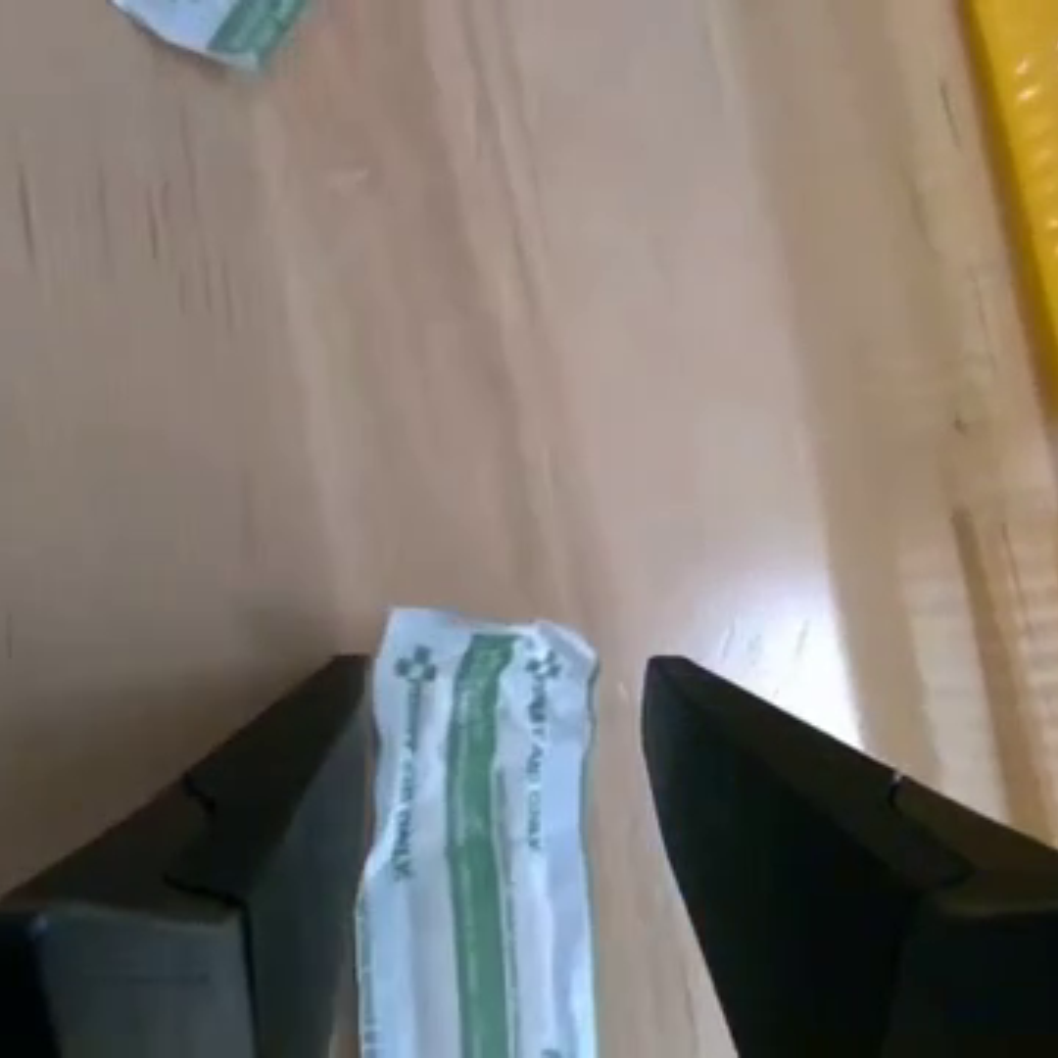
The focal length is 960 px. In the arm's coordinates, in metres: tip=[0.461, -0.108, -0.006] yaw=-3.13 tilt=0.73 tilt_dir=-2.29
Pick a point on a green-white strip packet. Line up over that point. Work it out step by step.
Green-white strip packet: pixel (471, 809)
Where the gripper would land: (515, 691)
Offset right in the picture: about -0.006 m
Offset up in the picture: about -0.013 m
Picture right, in the arm's axes = (cos(yaw), sin(yaw)) = (cos(-3.13), sin(-3.13)) = (-1.000, -0.012)
Picture up, in the arm's axes = (-sin(yaw), cos(yaw)) = (0.012, -1.000)
Move = offset right * picture right + offset up * picture up = -0.006 * (-1.000, -0.012) + (-0.013) * (0.012, -1.000) = (0.006, 0.013) m
New position = tip + move = (0.461, -0.108) + (0.006, 0.013) = (0.467, -0.095) m
Length of the move = sqrt(0.006^2 + 0.013^2) = 0.014 m
Lined up already (within 0.02 m)? 0.014 < 0.02, so yes
